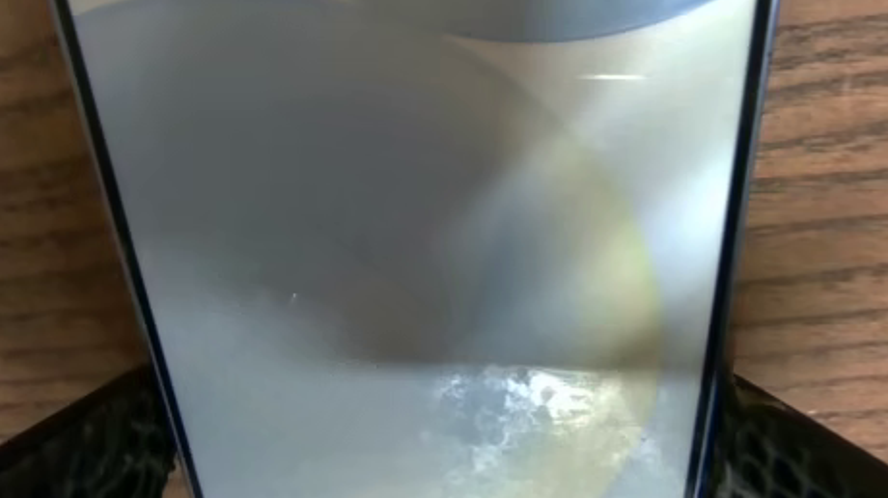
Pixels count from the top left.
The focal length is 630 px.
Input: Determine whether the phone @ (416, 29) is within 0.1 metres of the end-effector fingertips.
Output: yes
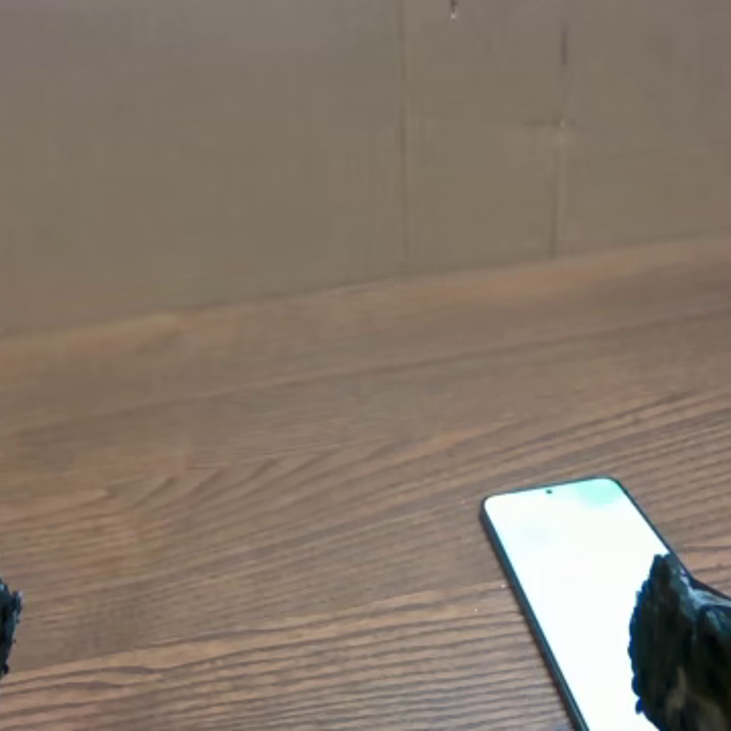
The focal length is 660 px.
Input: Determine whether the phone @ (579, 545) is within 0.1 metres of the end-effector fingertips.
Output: no
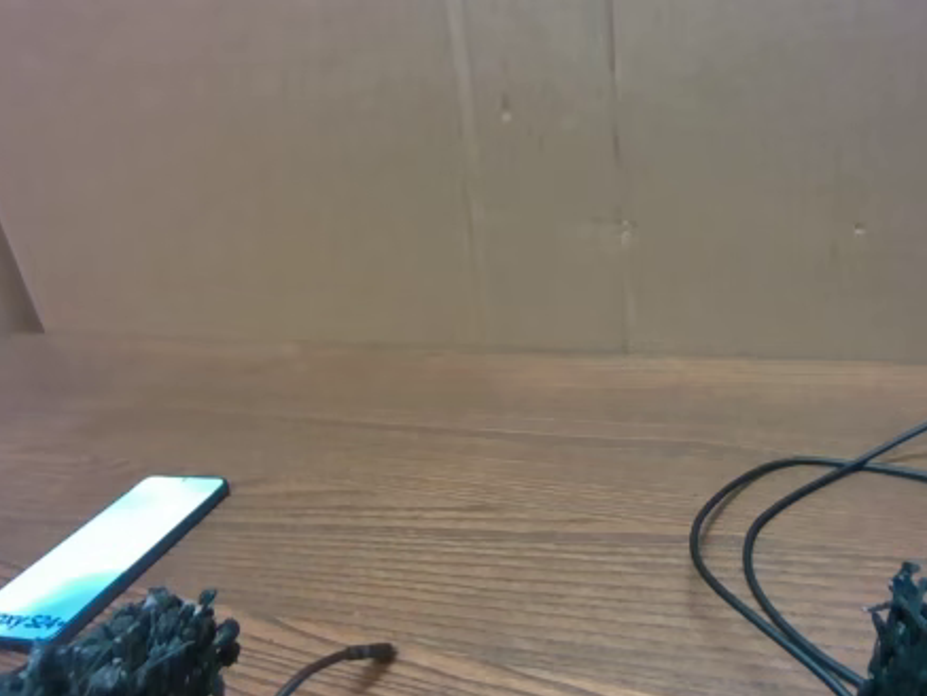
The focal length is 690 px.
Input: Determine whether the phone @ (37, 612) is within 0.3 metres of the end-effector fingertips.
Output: no
